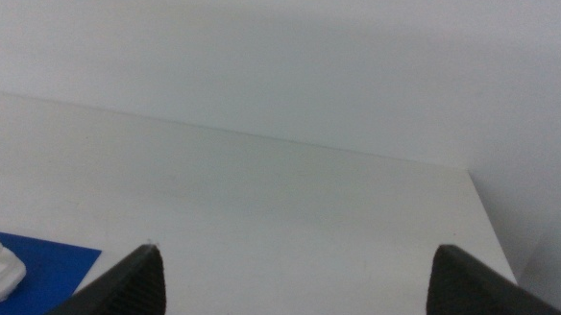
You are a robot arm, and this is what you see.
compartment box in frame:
no
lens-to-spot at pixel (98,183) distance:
47.8 cm
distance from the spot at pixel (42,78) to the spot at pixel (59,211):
28.4 cm
